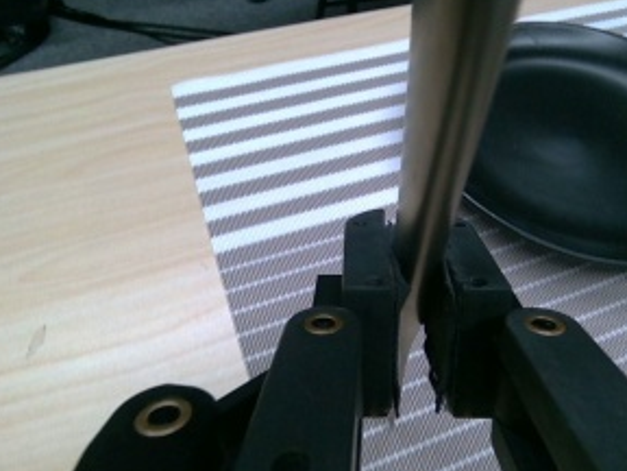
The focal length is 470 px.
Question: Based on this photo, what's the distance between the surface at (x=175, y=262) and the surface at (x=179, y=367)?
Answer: 5.8 centimetres.

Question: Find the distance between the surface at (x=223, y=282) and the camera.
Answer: 25.3 centimetres.

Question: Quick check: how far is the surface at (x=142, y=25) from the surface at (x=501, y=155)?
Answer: 148.3 centimetres.

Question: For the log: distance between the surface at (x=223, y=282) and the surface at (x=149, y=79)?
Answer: 18.2 centimetres.

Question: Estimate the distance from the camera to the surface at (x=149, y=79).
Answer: 35.1 centimetres.

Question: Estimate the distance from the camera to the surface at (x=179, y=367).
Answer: 23.0 centimetres.

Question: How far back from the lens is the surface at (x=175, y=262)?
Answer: 26.2 centimetres.

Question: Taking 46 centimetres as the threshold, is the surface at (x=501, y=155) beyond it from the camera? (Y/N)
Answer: N.

